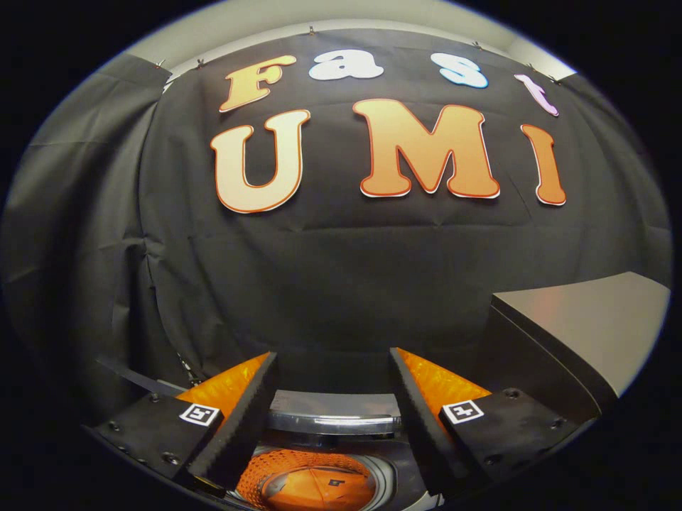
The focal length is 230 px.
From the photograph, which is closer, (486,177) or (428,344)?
(486,177)

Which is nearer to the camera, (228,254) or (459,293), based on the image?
(459,293)

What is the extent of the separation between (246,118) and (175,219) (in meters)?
0.428

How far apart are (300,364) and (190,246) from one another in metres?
0.568

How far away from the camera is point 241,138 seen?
0.553 metres

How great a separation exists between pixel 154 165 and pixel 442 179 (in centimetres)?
89.9

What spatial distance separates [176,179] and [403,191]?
2.323ft

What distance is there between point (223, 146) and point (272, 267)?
45.5 centimetres

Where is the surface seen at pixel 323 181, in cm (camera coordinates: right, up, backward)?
(-4.2, 21.0, -54.7)

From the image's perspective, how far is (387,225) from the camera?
546mm

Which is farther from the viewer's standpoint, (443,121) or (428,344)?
(428,344)

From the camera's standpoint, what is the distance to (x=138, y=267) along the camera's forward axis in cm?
52.9

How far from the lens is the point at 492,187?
486 millimetres

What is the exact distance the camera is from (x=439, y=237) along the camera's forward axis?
53.2cm

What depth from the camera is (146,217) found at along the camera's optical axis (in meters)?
0.550

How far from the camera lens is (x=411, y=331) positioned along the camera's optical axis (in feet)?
1.905

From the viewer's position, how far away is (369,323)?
0.595 meters

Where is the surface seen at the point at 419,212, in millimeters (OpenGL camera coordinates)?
(188, 119, -528)

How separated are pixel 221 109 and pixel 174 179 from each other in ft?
1.035

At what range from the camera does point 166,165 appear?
0.568m

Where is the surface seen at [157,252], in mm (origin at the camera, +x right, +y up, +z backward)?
(-585, 20, -575)
